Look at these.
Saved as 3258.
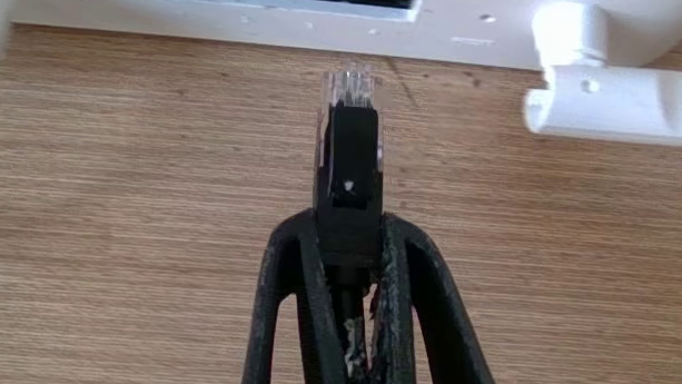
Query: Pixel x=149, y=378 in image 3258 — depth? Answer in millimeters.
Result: approx. 154 millimetres
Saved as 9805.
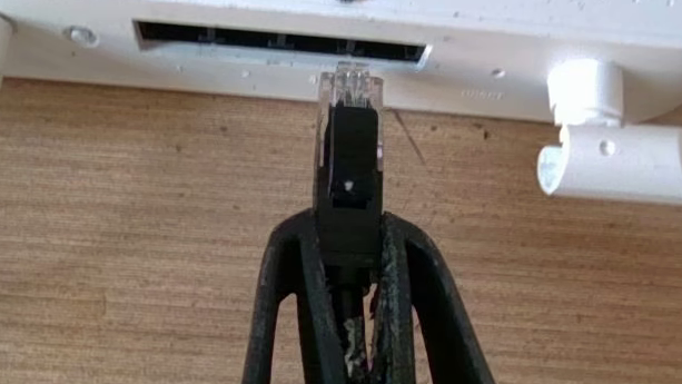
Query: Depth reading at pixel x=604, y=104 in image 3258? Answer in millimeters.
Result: approx. 158 millimetres
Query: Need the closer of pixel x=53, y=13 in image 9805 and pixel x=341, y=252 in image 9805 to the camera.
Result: pixel x=341, y=252 in image 9805
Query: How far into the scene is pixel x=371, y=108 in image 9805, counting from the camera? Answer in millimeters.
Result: approx. 137 millimetres
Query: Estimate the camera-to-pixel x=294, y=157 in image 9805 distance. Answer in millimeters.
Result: approx. 173 millimetres
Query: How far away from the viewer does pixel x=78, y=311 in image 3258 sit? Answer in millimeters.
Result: approx. 157 millimetres
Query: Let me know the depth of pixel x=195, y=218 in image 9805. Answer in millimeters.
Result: approx. 165 millimetres
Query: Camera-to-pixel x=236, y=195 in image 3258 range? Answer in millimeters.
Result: approx. 171 millimetres
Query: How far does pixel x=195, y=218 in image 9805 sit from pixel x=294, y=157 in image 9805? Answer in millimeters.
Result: approx. 28 millimetres
